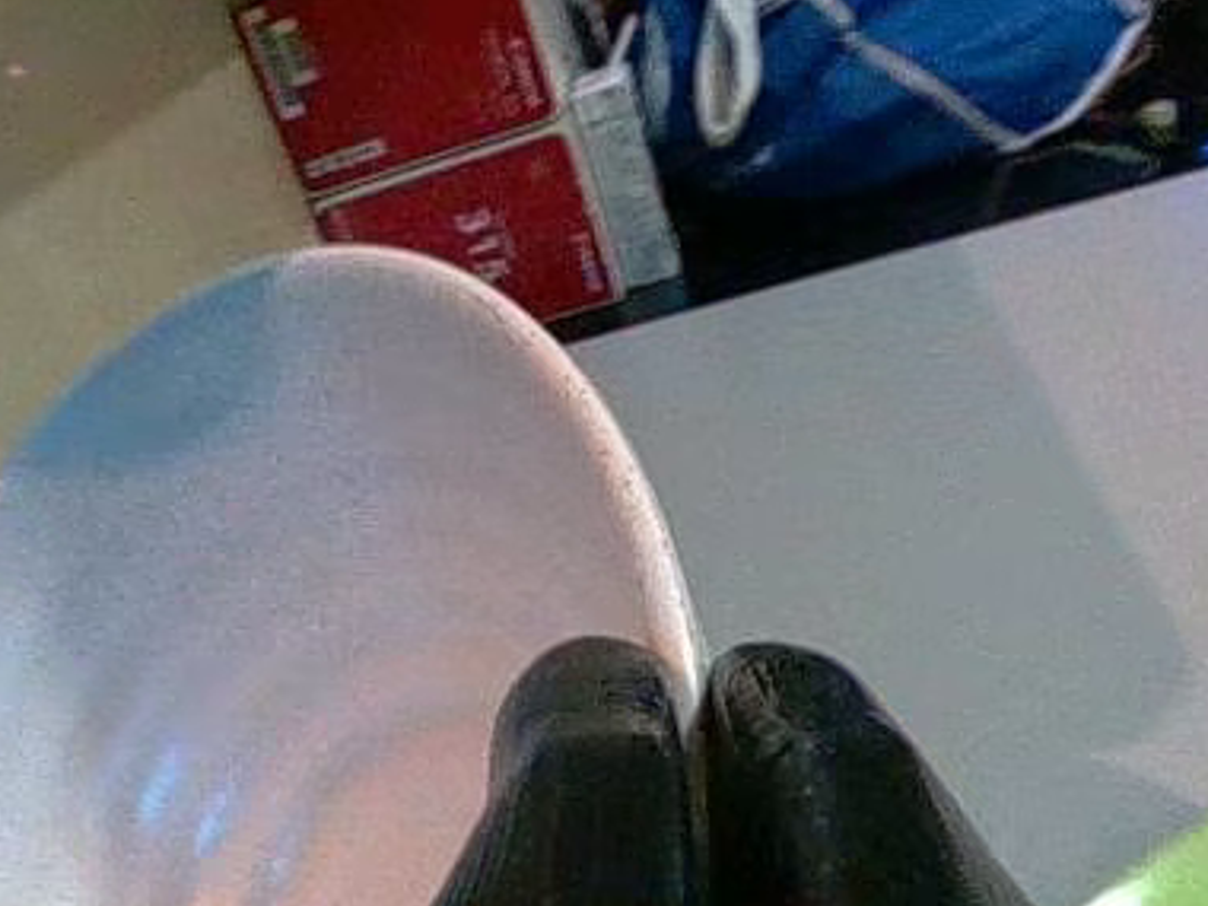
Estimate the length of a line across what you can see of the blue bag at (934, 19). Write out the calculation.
Physical size ≈ 27.6 cm
Edge pixels: (643, 19), (1146, 19)
Apparent size = 1146 - 643 = 503 px
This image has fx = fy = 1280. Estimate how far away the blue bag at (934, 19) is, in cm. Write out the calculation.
Distance = focal length × physical size / apparent size = 1280 × 27.6 / 503 = 70.2 cm
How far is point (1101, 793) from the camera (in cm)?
30.4
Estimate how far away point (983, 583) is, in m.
0.39
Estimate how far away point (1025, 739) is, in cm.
32.9
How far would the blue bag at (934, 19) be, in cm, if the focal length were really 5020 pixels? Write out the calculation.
Distance = focal length × physical size / apparent size = 5020 × 27.6 / 503 = 275.5 cm
